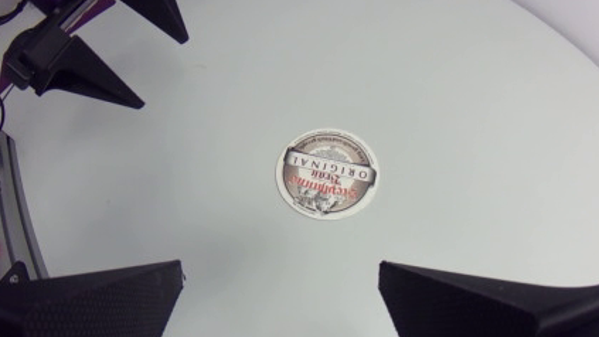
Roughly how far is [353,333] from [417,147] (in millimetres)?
200

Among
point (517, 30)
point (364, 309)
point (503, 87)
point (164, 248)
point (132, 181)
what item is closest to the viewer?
point (364, 309)

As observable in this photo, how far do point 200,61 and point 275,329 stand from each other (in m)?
0.358

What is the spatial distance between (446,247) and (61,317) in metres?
0.303

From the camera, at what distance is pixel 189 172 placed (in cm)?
33.4

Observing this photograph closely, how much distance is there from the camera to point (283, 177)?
324 millimetres

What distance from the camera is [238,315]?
0.853 feet

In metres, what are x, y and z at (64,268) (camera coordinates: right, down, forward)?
(-0.267, 0.111, 0.283)

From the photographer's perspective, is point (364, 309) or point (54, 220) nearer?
point (364, 309)

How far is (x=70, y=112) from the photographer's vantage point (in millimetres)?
405

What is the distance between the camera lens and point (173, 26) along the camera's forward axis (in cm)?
24.7

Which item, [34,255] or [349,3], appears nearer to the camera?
[34,255]

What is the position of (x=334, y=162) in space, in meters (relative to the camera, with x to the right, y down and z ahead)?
(0.036, -0.007, 0.329)

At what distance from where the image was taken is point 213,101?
38.3cm

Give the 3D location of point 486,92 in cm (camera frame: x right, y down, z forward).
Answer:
(24.8, -10.3, 36.9)

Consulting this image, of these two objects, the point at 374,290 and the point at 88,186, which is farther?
the point at 88,186

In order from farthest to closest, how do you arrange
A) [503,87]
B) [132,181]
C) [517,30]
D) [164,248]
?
[517,30] → [503,87] → [132,181] → [164,248]

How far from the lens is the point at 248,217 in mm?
306

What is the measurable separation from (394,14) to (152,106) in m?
0.385

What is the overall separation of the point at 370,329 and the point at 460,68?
13.82 inches

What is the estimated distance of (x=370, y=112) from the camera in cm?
35.8

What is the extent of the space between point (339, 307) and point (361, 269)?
40mm

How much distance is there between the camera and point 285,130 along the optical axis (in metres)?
0.352
